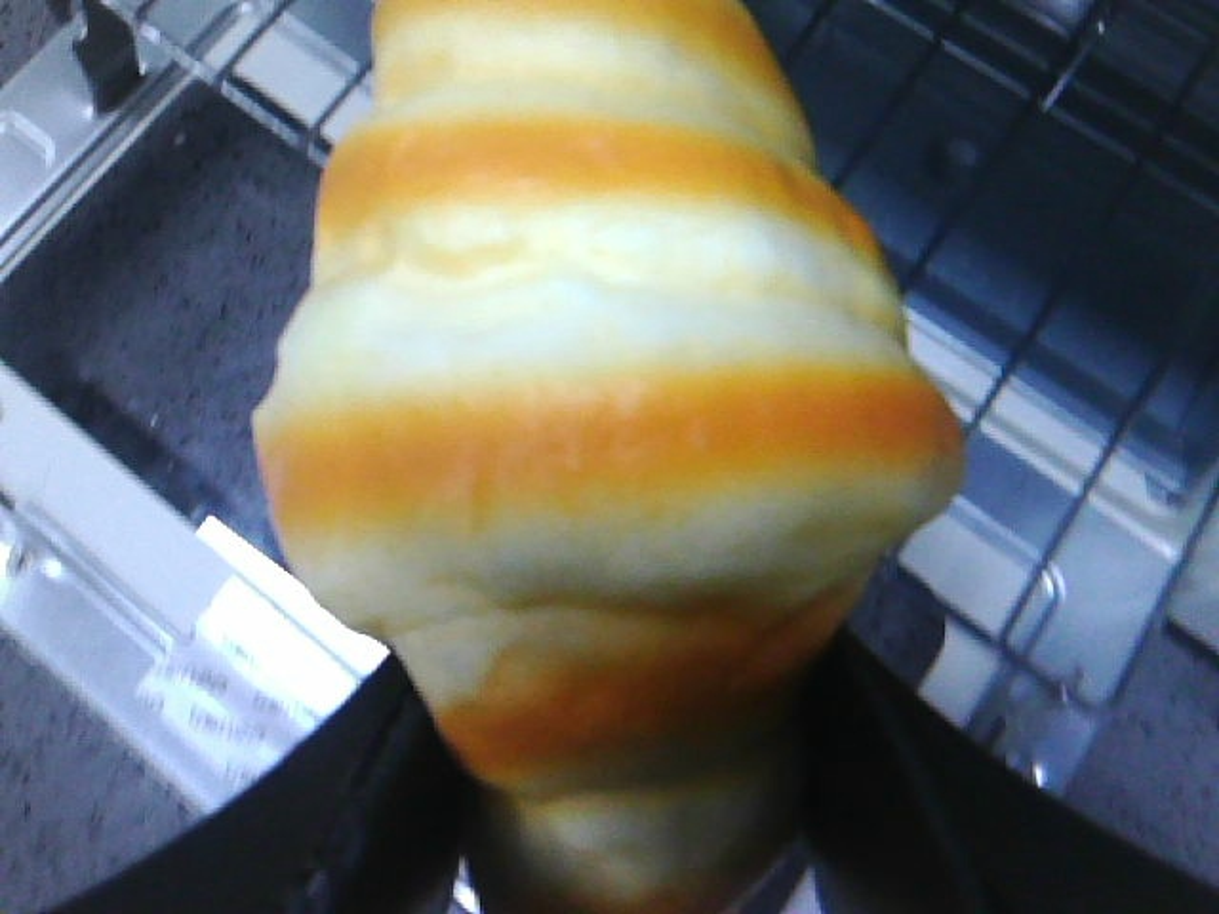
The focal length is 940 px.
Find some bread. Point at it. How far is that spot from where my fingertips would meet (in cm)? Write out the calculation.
Where the fingertips would meet: pixel (627, 692), depth ≈ 11.7 cm
Bread: pixel (602, 429), depth ≈ 8.0 cm
Ahead = object depth − fingertip depth = 8.0 − 11.7 = -3.7 cm
Right of the fingertips ≈ -0.3 cm
Down from the fingertips ≈ -3.2 cm
Total distance = √(ahead² + right² + down²) = √((-3.7)² + (-0.3)² + (-3.2)²) = 4.9 cm
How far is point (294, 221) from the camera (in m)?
0.266
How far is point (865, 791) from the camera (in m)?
0.087
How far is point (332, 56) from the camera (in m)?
0.234
